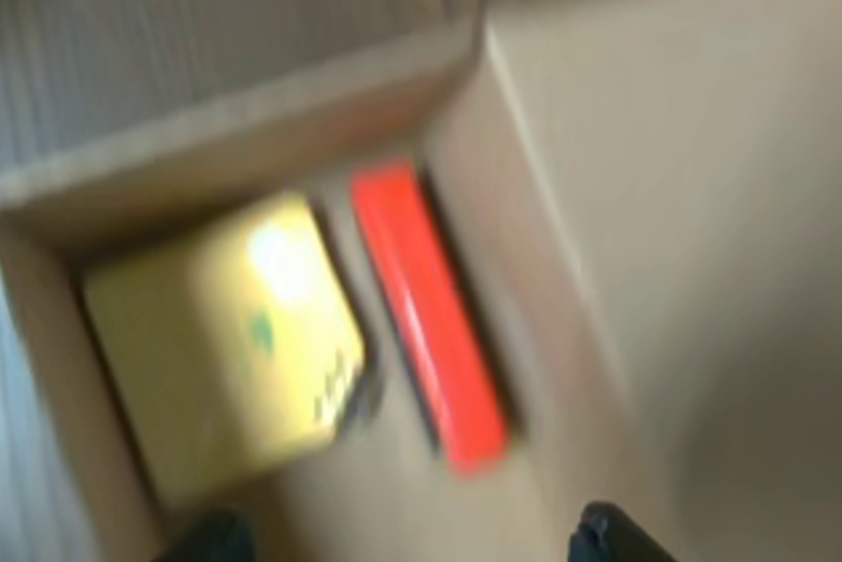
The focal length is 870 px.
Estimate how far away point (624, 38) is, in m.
0.236
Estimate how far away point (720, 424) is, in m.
0.229
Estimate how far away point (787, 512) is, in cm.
23.0
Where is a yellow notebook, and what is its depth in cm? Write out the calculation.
Position in the image: (230, 336)
Edges: (186, 235), (279, 465)
Size in pixels = sqrt((279 - 186)^2 + (465 - 235)^2) = 248 px
Real size ≈ 8.4 cm
Distance = focal length * real size / size in pixels = 870 * 8.4 / 248 = 29.5 cm
